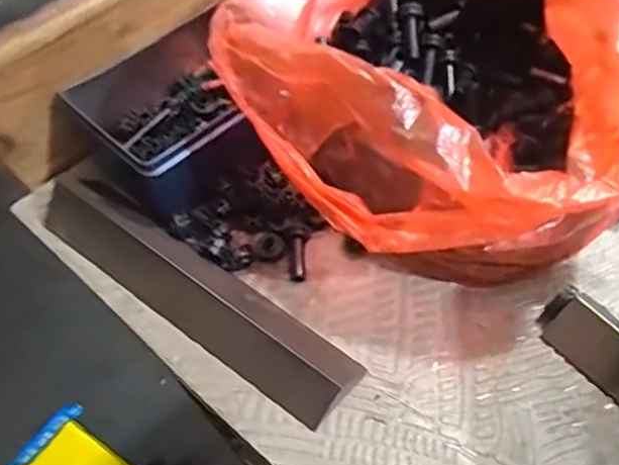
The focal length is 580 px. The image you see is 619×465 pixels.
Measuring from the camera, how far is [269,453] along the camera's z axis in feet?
1.071

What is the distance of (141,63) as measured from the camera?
0.455m

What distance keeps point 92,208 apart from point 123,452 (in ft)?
3.157

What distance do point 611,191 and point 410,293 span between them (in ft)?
0.485

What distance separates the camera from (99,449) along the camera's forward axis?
1.137 meters

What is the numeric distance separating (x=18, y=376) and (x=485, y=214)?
1.296 meters

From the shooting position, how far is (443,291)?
0.386 meters

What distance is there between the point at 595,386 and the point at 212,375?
0.793ft

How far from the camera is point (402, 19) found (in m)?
0.451

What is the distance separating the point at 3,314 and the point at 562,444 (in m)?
1.360

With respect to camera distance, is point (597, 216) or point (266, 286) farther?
point (266, 286)

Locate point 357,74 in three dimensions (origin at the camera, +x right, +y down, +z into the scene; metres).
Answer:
(0.027, -0.078, 0.310)

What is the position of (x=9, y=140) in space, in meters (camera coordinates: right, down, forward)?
(-0.189, -0.054, 0.413)

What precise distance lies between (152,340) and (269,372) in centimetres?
8.2

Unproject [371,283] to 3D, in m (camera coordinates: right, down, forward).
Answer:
(0.044, 0.036, 0.392)

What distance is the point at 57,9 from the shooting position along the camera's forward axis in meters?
0.404

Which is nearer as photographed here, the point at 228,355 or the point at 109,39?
the point at 228,355

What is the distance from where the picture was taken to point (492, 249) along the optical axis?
347mm

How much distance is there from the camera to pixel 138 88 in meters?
0.464

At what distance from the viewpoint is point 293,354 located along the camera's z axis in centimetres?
34.2
